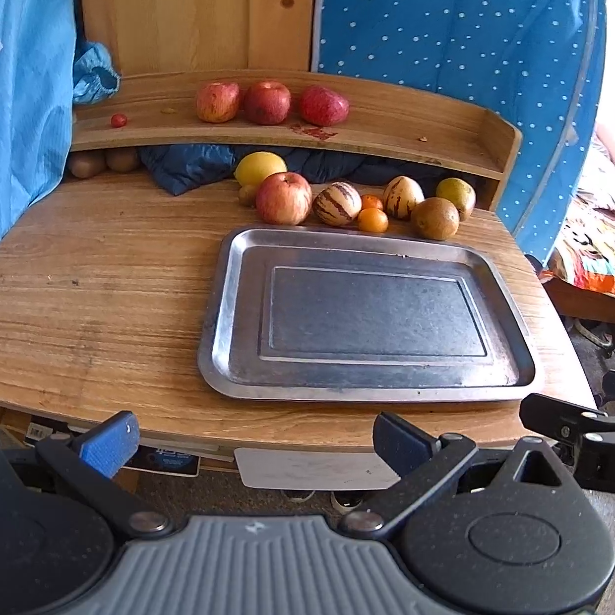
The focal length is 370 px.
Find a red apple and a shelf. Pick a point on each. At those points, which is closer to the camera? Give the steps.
Red apple: at (283, 199), depth ≈ 36.8 cm
Shelf: at (427, 131), depth ≈ 47.2 cm
Compare the depths: 36.8 < 47.2
Answer: red apple
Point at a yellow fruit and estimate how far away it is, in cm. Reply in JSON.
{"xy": [259, 166], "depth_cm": 41.4}
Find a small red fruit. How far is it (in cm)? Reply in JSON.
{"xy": [118, 119], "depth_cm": 45.1}
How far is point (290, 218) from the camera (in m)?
0.38
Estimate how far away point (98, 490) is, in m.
0.07
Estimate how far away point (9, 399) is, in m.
0.25
